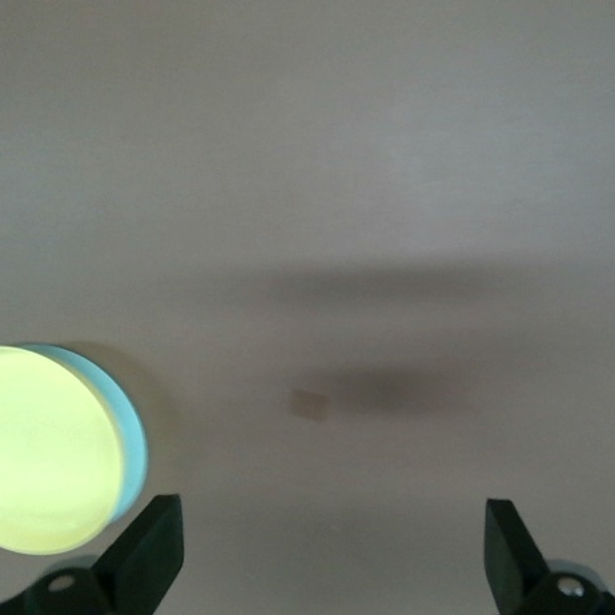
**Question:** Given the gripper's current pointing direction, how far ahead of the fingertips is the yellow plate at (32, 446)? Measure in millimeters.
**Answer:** 277mm

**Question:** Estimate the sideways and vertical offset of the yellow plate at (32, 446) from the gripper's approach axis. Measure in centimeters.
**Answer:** left 28.3cm; down 8.2cm

